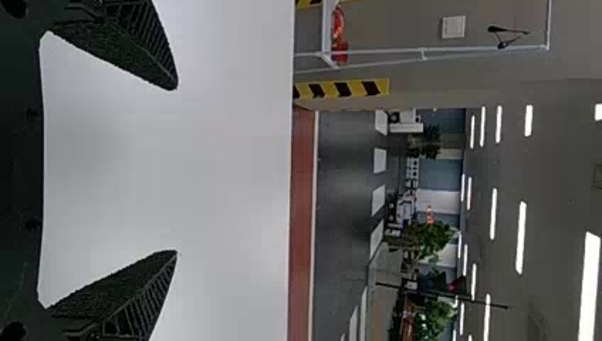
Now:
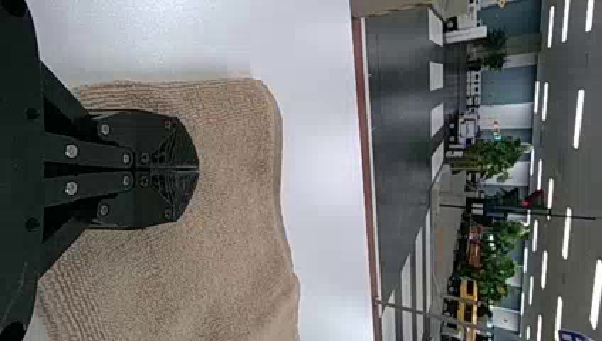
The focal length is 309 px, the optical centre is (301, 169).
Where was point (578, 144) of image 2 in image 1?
[494, 236]
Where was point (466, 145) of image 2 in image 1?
[403, 225]
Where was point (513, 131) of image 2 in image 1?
[443, 215]
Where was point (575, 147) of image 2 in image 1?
[492, 238]
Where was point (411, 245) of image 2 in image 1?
[345, 323]
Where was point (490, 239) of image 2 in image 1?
[422, 319]
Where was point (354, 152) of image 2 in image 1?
[282, 283]
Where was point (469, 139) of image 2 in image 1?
[406, 220]
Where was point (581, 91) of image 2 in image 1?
[495, 190]
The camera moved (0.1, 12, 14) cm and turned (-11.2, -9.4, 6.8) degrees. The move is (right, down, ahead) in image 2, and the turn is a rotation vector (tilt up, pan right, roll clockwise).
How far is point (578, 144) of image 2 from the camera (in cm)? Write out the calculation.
In image 1: (494, 236)
Lens distortion: small
With the camera's turn undone = (494, 236) rotated by (11.2, 9.4, -6.8) degrees = (573, 150)
Parallax in y = 150 - 144 = 6 px, too small to triangulate
Depth by eye ~ 650.5 cm
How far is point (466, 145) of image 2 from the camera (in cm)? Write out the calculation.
In image 1: (403, 225)
Lens distortion: small
With the camera's turn undone = (403, 225) rotated by (11.2, 9.4, -6.8) degrees = (464, 150)
Parallax in y = 150 - 145 = 5 px, too small to triangulate
Depth by eye ~ 853.8 cm
